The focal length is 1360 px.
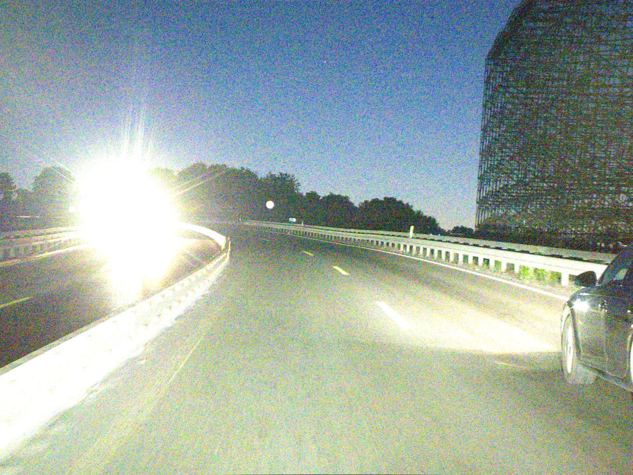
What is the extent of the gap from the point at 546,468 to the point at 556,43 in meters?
70.5

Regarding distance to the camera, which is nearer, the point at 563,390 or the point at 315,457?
the point at 315,457

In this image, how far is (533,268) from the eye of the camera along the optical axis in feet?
111

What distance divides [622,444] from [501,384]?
3.37m

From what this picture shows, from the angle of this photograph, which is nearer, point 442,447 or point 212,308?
point 442,447

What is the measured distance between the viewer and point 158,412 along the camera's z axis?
1063 centimetres

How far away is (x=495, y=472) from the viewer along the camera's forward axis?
27.0 ft

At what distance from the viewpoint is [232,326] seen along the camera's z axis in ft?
61.4

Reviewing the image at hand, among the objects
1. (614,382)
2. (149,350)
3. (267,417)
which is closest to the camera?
(267,417)

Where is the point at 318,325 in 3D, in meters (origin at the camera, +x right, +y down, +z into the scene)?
(0.03, 1.22, 18.99)

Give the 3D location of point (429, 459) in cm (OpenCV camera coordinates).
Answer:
(72, 140, 862)

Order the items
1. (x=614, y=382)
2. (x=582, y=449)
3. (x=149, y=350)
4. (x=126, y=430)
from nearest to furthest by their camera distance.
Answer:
(x=582, y=449) → (x=126, y=430) → (x=614, y=382) → (x=149, y=350)

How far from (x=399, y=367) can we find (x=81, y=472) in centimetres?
619

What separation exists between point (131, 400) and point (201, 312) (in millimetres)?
10075

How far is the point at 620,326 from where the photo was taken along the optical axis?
11.0m

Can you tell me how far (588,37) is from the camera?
6355 centimetres

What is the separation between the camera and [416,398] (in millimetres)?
11482

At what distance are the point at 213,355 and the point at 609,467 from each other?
7.22 m

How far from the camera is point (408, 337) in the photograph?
1732cm

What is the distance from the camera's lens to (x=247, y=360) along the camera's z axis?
14.5 meters

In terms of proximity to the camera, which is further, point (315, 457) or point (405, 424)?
point (405, 424)

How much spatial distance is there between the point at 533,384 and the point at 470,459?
13.3 ft

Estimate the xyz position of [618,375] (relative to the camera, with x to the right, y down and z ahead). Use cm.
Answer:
(245, 111, 1098)
